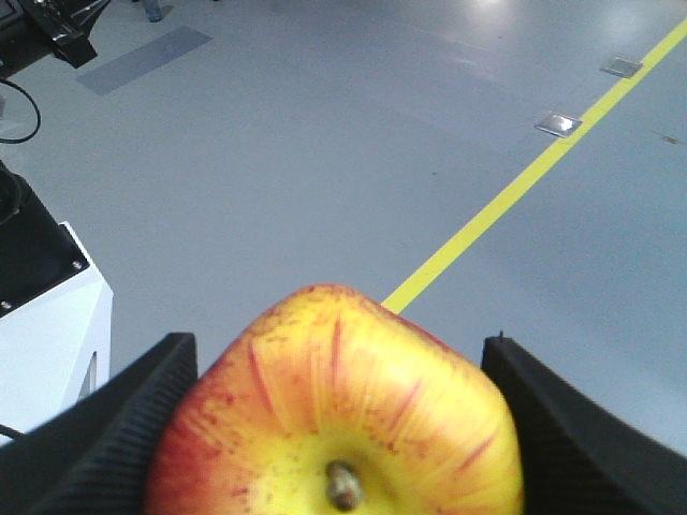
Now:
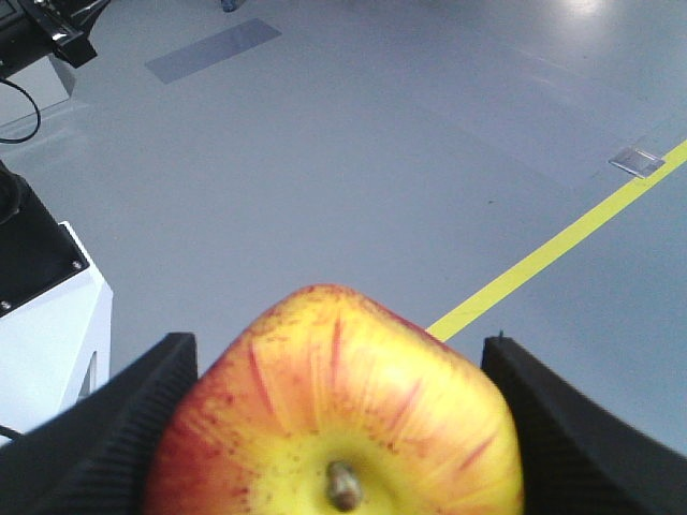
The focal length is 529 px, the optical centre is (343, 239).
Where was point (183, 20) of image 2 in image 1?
[107, 34]
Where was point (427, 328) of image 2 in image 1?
[393, 292]
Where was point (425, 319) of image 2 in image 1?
[390, 286]
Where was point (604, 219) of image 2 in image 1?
[537, 177]
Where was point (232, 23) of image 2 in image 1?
[160, 32]
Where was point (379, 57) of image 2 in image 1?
[311, 53]
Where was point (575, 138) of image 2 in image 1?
[502, 110]
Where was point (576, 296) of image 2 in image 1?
[522, 246]
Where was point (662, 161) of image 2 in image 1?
[580, 121]
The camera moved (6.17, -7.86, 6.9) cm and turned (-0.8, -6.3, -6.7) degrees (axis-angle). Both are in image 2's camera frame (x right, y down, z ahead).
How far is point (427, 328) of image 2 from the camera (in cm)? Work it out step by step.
Match in image 1: (393, 292)
Lens distortion: small
Corrected for the turn = (393, 292) rotated by (0.8, 6.3, 6.7) degrees = (446, 294)
Parallax in y = 294 - 328 = -34 px
Pixels from centre = 294 - 239 = 55 px
Depth = (focal length * move down - pixels from centre * move ahead) / parallax = (529 * (-7.86) - 55 * 6.9) / (-34) = (-4157.94 - 379.5) / (-34) = -4537.44 / (-34) = 133.5 cm
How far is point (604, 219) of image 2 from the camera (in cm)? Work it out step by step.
Match in image 1: (537, 177)
Lens distortion: small
Corrected for the turn = (537, 177) rotated by (0.8, 6.3, 6.7) degrees = (613, 194)
Parallax in y = 194 - 219 = -25 px
Pixels from centre = 194 - 239 = -45 px
Depth = (focal length * move down - pixels from centre * move ahead) / parallax = (529 * (-7.86) - (-45) * 6.9) / (-25) = (-4157.94 - (-310.5)) / (-25) = -3847.44 / (-25) = 153.9 cm
